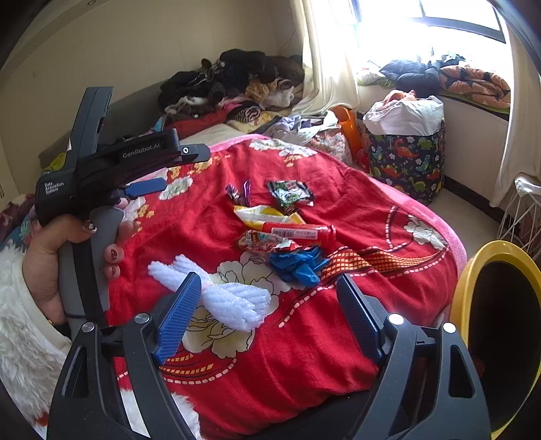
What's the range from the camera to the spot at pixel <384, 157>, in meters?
Around 1.031 m
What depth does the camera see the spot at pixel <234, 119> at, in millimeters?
Around 1548 mm
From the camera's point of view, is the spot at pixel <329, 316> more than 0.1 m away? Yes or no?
Yes
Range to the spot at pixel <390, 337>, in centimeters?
Around 6.2 cm
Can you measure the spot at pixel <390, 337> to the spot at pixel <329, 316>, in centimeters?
Around 14.1 cm
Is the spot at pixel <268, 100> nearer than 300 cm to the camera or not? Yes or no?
Yes
